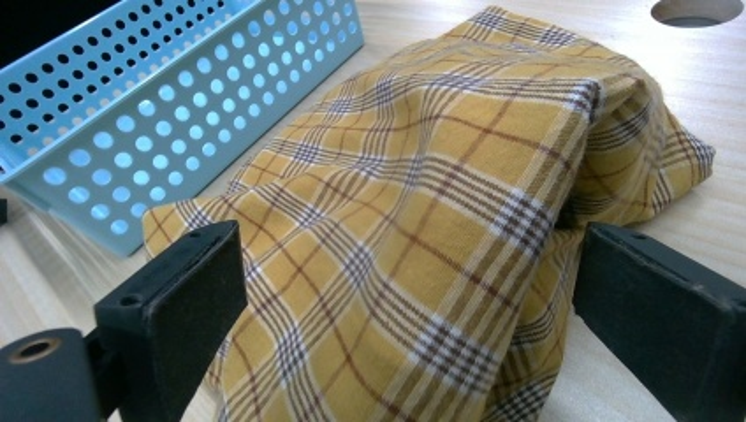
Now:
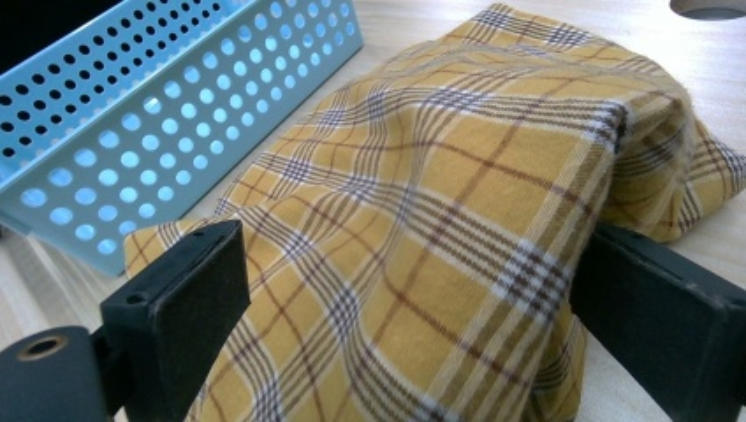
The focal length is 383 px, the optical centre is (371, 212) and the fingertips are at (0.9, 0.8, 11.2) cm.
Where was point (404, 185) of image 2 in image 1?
[412, 157]
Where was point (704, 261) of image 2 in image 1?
[676, 239]
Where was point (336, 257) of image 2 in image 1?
[350, 222]
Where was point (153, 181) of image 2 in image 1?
[165, 166]
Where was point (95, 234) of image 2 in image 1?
[109, 214]
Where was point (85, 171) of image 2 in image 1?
[102, 153]
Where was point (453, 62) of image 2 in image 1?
[454, 53]
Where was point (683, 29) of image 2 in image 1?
[662, 34]
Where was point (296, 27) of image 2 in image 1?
[302, 24]
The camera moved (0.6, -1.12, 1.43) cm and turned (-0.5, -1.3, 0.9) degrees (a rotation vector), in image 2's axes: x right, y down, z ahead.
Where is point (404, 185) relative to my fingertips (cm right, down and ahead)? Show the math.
Same point in image 1: (412, 157)
Lens distortion: small
With the camera's turn undone = (412, 157) rotated by (0.5, 1.3, -0.9) degrees = (420, 153)
Disparity in y = 153 - 185 = -32 px
Pixels from centre = 153 - 212 = -59 px
Depth = (focal length · move down - pixels from centre · move ahead) / disparity = (383 · (-1.12) - (-59) · 1.43) / (-32) = (-428.96 - (-84.37)) / (-32) = -344.59 / (-32) = 10.8 cm
Right of the camera = (x - centre x) · depth / focal length = (404 - 371) · 10.8 / 383 = 0.9 cm
Down from the camera = (y - centre y) · depth / focal length = (185 - 212) · 10.8 / 383 = -0.8 cm
From the fingertips = (right, down, depth) - fingertips = (0.9, -0.8, 10.8) - (0.9, 0.8, 11.2) = (0.0, -1.6, -0.4) cm
Between the fingers? maybe
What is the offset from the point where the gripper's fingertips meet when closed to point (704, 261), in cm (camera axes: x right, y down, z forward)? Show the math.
Same point in image 1: (676, 239)
Lens distortion: small
With the camera's turn undone = (676, 239) rotated by (0.5, 1.3, -0.9) degrees = (691, 231)
Disparity in y = 231 - 261 = -30 px
Pixels from centre = 231 - 212 = 19 px
Depth = (focal length · move down - pixels from centre · move ahead) / disparity = (383 · (-1.12) - 19 · 1.43) / (-30) = (-428.96 - 27.17) / (-30) = -456.13 / (-30) = 15.2 cm
Right of the camera ≈ 13.4 cm
Down from the camera ≈ 2.0 cm
From the fingertips = (right, down, depth) - fingertips = (13.4, 2.0, 15.2) - (0.9, 0.8, 11.2) = (12.5, 1.2, 4.0) cm
Between the fingers? no
